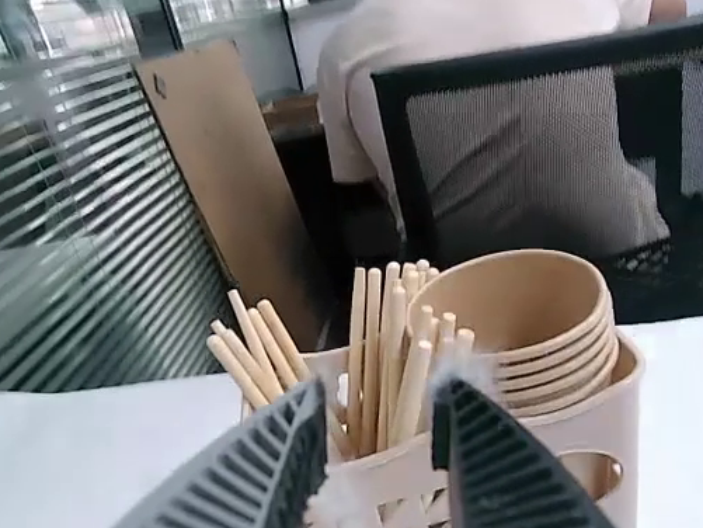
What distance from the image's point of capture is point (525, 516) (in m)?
0.089

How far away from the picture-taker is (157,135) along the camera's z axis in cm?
104.7

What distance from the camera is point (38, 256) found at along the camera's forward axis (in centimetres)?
78.6

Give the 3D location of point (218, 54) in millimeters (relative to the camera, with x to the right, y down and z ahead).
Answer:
(-247, -388, 1182)

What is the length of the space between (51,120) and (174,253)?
0.288 m

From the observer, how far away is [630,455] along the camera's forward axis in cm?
23.3

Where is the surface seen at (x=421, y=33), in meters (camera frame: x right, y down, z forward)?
(0.083, -0.275, 0.761)

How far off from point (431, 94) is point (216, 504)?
0.622m

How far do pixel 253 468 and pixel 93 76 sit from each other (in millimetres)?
953

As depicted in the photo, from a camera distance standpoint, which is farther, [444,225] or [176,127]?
[176,127]

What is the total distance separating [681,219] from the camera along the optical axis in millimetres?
725

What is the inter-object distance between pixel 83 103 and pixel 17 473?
58.5 cm

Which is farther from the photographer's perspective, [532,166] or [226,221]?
[226,221]

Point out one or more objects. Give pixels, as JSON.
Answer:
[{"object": "black mesh chair", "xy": [574, 143]}, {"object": "basket", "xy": [622, 514]}]

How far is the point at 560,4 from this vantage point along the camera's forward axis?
76.0 cm

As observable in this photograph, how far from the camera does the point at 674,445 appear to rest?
38.4 cm

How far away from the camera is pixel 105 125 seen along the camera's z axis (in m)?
0.934

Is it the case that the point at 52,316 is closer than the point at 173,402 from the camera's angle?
No
